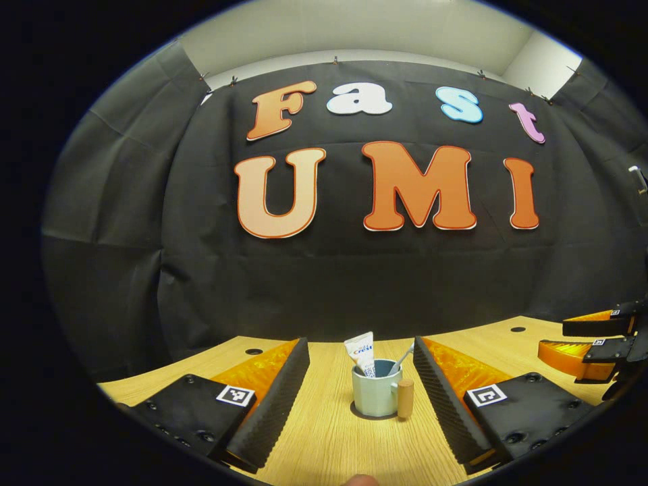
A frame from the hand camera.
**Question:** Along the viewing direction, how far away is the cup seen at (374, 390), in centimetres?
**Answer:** 23.3 centimetres

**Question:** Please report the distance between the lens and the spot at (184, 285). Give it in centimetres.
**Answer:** 61.2 centimetres

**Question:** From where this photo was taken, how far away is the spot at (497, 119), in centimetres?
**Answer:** 53.1 centimetres

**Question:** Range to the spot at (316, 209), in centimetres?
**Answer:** 62.9 centimetres

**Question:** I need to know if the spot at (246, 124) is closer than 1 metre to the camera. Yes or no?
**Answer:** yes

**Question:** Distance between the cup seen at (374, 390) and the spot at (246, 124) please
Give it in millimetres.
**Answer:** 975 millimetres

